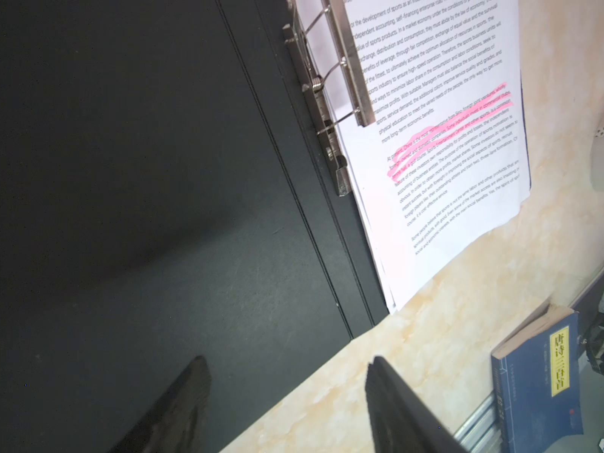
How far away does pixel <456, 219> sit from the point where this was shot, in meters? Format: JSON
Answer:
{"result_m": 0.24}
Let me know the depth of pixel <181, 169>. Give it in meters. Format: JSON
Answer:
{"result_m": 0.13}
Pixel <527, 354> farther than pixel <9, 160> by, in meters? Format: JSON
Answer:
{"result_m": 0.21}
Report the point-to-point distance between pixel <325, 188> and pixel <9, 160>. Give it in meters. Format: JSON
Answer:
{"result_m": 0.16}
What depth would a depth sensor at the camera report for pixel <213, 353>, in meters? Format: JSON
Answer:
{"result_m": 0.15}
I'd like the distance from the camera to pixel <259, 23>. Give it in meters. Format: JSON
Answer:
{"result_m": 0.14}
